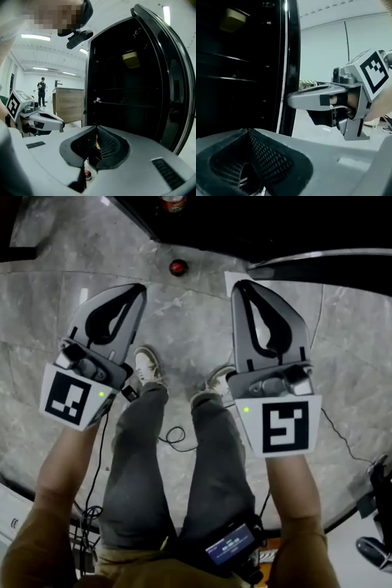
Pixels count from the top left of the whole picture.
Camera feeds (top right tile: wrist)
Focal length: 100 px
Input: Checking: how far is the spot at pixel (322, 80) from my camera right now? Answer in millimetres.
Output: 3458
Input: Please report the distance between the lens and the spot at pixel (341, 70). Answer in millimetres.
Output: 210
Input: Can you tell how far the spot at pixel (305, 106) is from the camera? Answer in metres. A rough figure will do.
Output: 0.18
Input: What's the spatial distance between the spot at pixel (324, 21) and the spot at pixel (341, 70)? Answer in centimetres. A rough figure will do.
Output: 364
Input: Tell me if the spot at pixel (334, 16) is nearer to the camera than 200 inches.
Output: yes
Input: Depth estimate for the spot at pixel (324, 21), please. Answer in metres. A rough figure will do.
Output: 2.85
